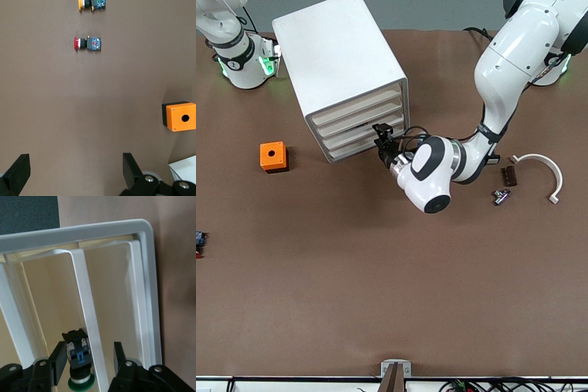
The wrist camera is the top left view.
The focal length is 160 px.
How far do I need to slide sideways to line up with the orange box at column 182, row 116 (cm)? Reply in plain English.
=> It comes to 29.5cm to the right.
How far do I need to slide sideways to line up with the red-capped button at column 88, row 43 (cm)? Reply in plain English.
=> It comes to 1.8cm to the right.
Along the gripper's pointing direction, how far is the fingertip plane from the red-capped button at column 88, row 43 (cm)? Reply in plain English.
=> Roughly 31.8cm.
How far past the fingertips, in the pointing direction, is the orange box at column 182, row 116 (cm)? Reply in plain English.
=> Roughly 29.2cm.
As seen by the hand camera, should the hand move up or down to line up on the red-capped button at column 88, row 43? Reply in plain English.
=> It's up.
